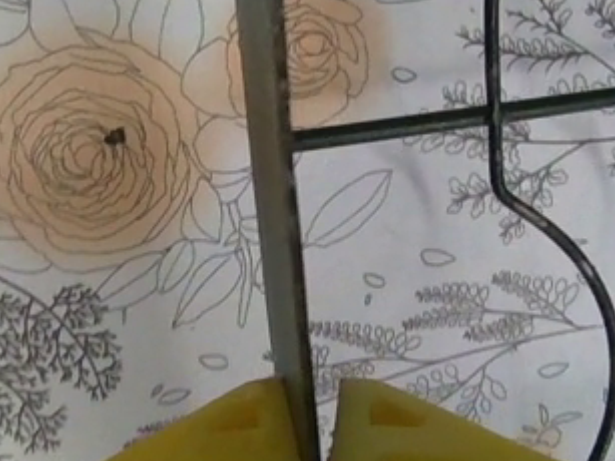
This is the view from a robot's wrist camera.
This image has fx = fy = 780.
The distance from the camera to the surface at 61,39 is 133 millimeters.
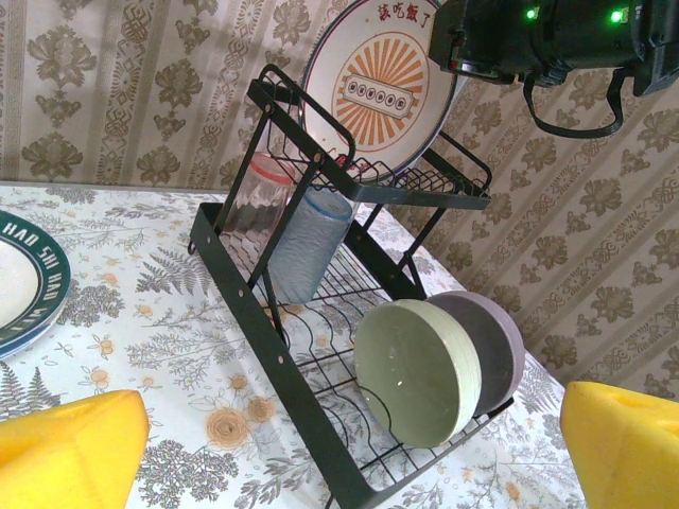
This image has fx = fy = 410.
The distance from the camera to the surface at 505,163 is 856 millimeters.
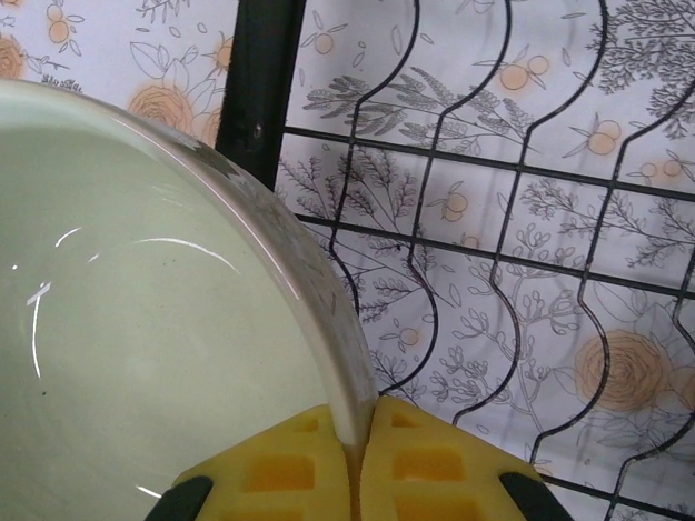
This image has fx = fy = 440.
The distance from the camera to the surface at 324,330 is 77 millimeters.
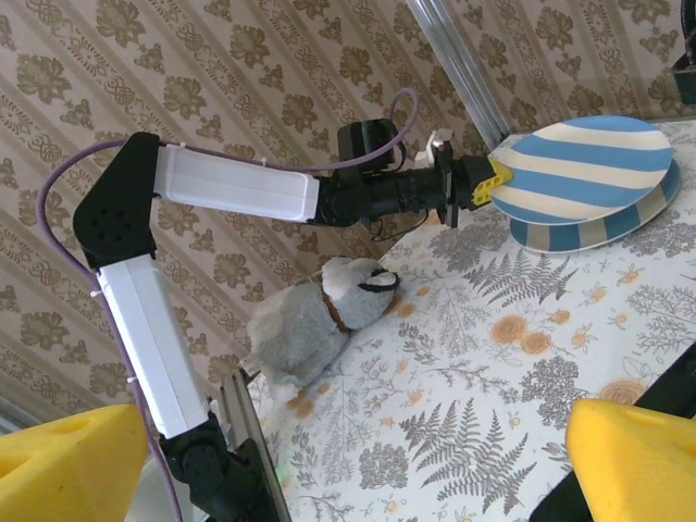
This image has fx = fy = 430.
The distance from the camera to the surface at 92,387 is 732 millimeters.
